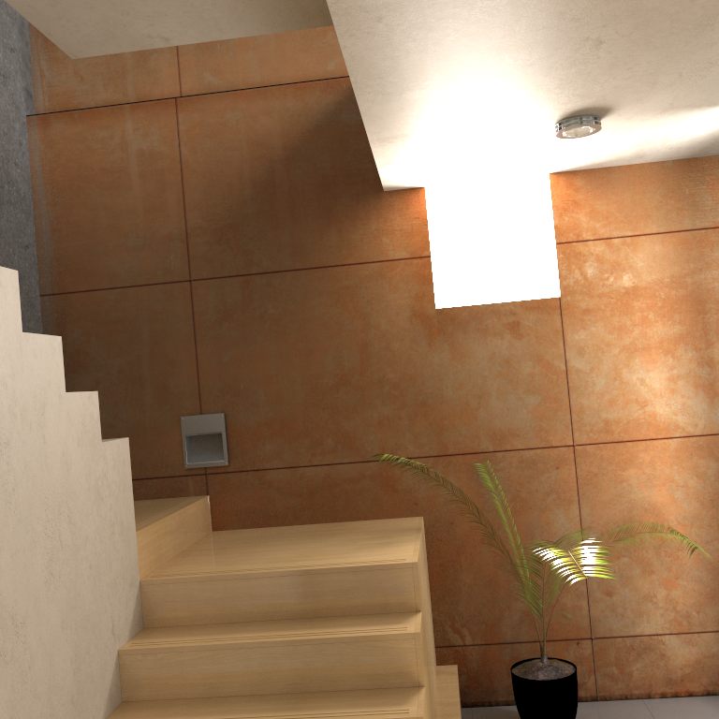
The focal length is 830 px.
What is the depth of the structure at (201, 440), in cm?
417.1
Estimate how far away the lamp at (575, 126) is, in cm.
320.7
